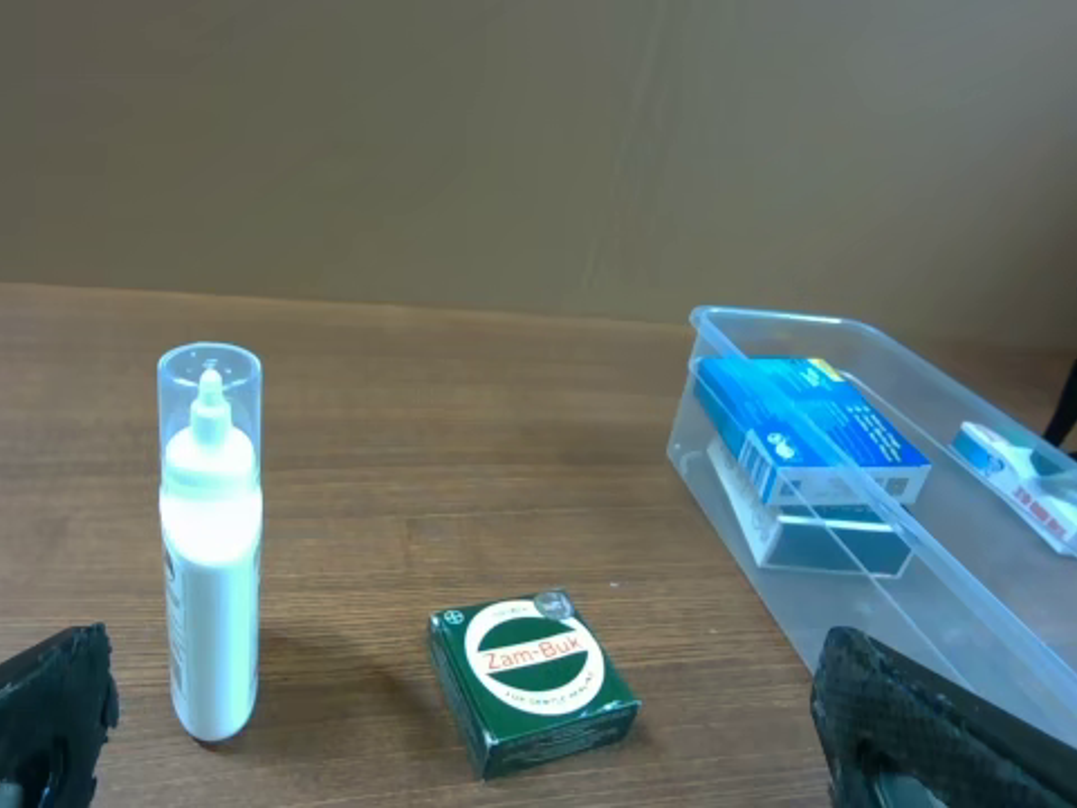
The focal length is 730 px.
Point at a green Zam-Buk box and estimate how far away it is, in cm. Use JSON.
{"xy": [544, 705], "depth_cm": 26.7}
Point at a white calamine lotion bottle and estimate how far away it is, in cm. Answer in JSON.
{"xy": [209, 373], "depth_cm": 20.5}
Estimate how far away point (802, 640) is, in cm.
34.4
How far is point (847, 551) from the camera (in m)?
0.324
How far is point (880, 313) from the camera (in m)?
0.729
